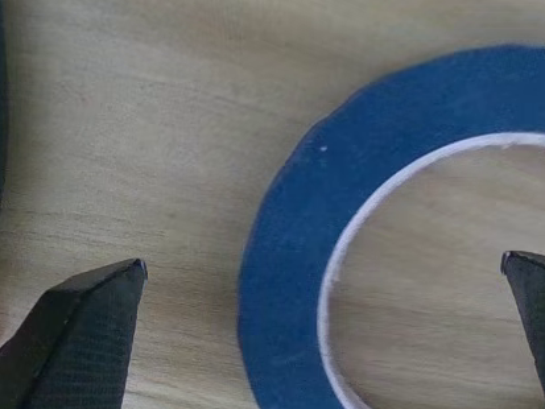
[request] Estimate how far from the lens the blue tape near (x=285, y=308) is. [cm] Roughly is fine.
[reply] 12
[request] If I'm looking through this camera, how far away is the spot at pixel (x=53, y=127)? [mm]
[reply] 118
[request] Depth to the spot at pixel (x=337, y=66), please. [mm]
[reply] 120
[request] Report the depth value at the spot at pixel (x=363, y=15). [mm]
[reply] 120
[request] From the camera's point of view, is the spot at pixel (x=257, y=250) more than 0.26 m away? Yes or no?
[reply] no
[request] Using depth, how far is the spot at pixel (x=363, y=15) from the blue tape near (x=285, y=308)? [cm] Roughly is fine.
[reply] 7
